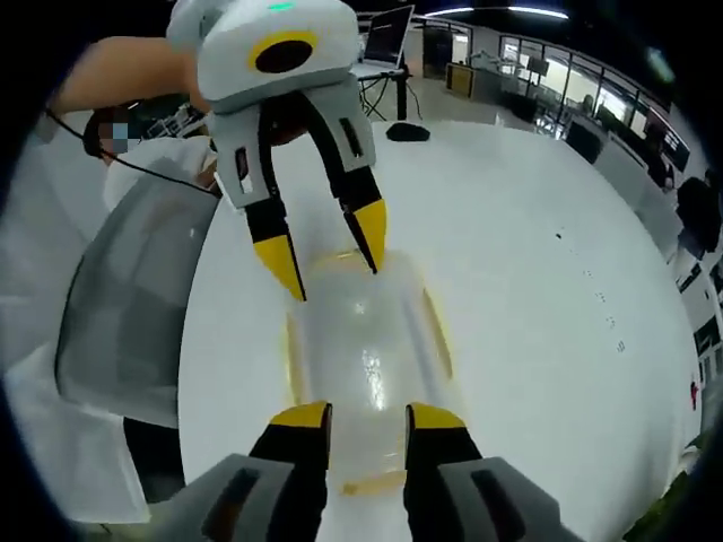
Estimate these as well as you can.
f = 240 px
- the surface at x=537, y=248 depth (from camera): 280 mm
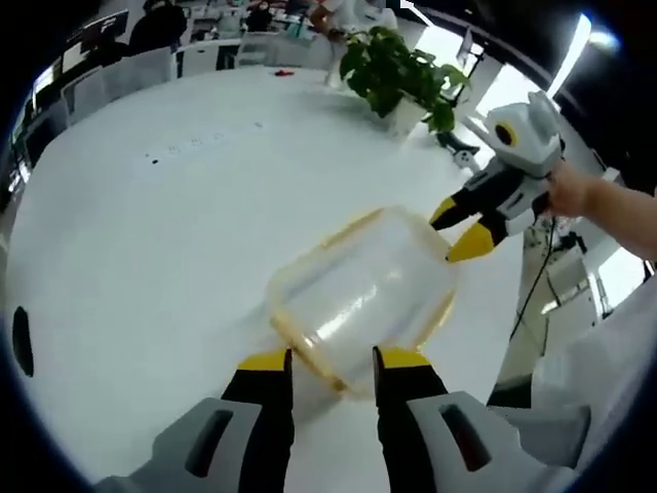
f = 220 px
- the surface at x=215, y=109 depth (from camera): 364 mm
